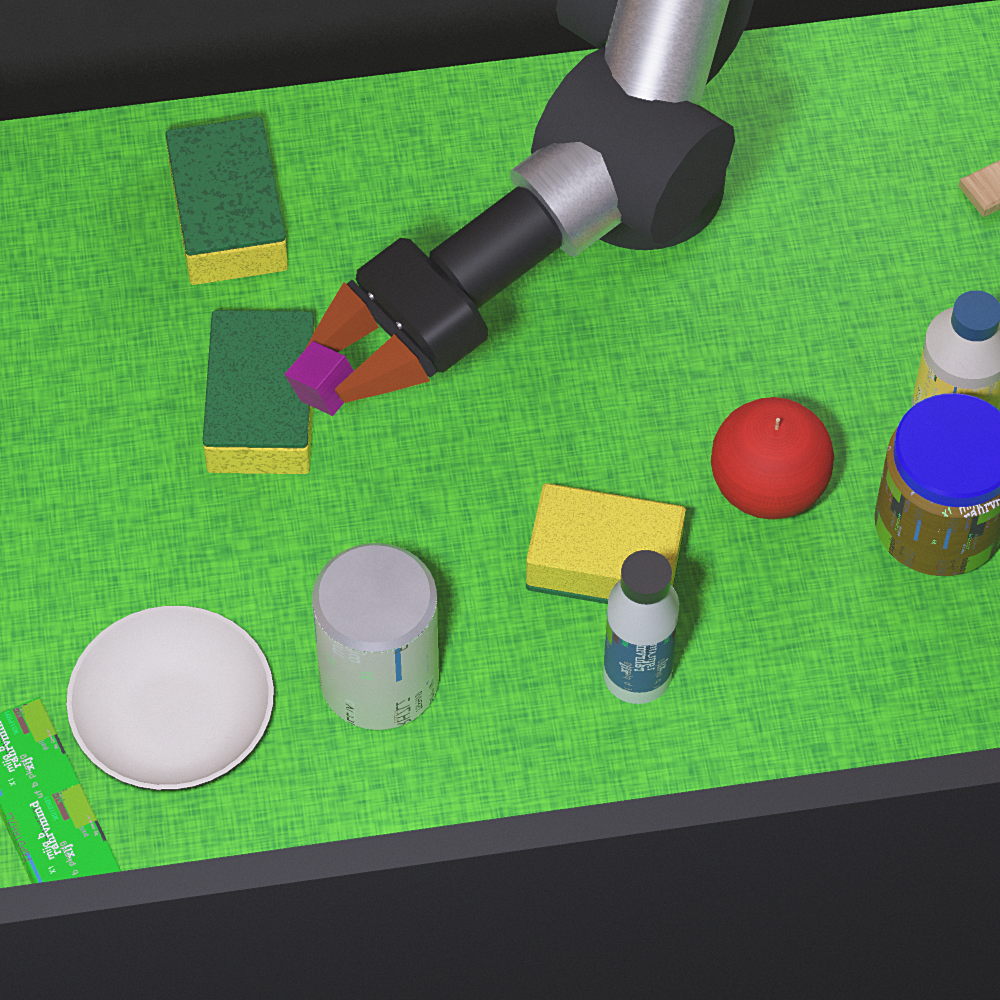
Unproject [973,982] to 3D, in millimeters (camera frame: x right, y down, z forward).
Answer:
(286, 292, 1956)

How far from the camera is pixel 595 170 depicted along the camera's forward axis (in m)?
1.941

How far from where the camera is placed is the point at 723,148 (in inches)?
77.57

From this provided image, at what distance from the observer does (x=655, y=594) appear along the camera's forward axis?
190.0 cm

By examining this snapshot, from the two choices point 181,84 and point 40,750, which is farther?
point 181,84

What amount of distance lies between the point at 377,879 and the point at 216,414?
466mm

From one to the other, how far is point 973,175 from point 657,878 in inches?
26.10

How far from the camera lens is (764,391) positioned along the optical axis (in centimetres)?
212.3

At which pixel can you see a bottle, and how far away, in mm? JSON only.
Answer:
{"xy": [641, 629], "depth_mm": 1925}

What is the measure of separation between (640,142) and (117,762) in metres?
0.490

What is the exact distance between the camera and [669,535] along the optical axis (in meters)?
2.023

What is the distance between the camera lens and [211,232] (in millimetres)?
2136

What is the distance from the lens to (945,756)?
1717mm

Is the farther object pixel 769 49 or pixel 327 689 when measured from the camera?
pixel 769 49

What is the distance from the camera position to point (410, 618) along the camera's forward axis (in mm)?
1909

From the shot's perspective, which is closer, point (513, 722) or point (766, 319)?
point (513, 722)

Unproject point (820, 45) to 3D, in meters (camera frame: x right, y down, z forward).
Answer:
(0.225, -0.319, 2.271)

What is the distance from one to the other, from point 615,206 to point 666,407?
205mm
